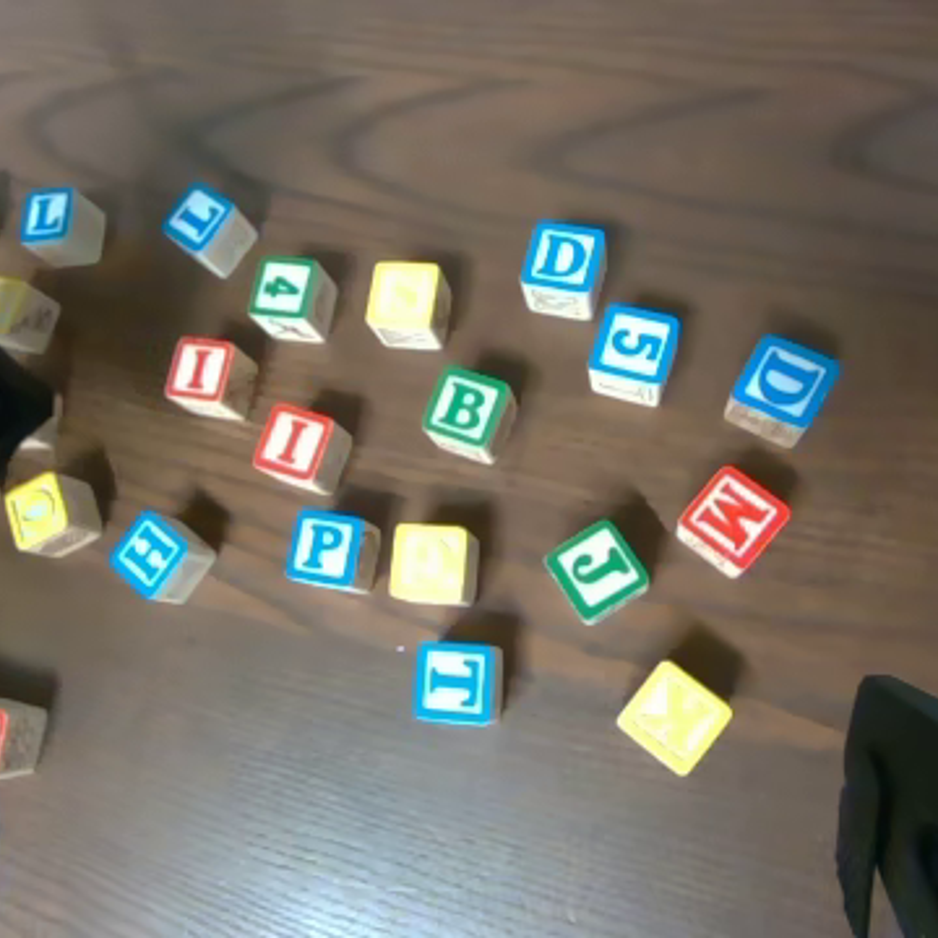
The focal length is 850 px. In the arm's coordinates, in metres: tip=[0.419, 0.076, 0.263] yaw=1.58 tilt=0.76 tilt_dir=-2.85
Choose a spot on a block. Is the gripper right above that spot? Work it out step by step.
Block: at (788, 379)
Where the gripper would land: (560, 740)
Error right in the picture ≈ 0.095 m
Error up in the picture ≈ 0.133 m
Picture right, in the arm's axes = (cos(yaw), sin(yaw)) = (cos(1.58), sin(1.58)) = (-0.009, 1.000)
Picture up, in the arm's axes = (-sin(yaw), cos(yaw)) = (-1.000, -0.009)
Move = error right * picture right + error up * picture up = 0.095 * (-0.009, 1.000) + 0.133 * (-1.000, -0.009) = (-0.134, 0.094) m
New position = tip + move = (0.419, 0.076) + (-0.134, 0.094) = (0.285, 0.170) m
Distance to move = sqrt((-0.134)^2 + 0.094^2) = 0.164 m
Lined up (within 0.02 m)? 0.164 >= 0.02, so no
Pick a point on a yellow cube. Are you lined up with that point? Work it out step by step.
Yellow cube: at (676, 717)
Where the gripper would land: (560, 740)
Error right in the picture ≈ 0.044 m
Error up in the picture ≈ 0.009 m
Picture right, in the arm's axes = (cos(yaw), sin(yaw)) = (cos(1.58), sin(1.58)) = (-0.009, 1.000)
Picture up, in the arm's axes = (-sin(yaw), cos(yaw)) = (-1.000, -0.009)
Move = error right * picture right + error up * picture up = 0.044 * (-0.009, 1.000) + 0.009 * (-1.000, -0.009) = (-0.009, 0.044) m
New position = tip + move = (0.419, 0.076) + (-0.009, 0.044) = (0.410, 0.120) m
Distance to move = sqrt((-0.009)^2 + 0.044^2) = 0.045 m
Lined up (within 0.02 m)? 0.045 >= 0.02, so no
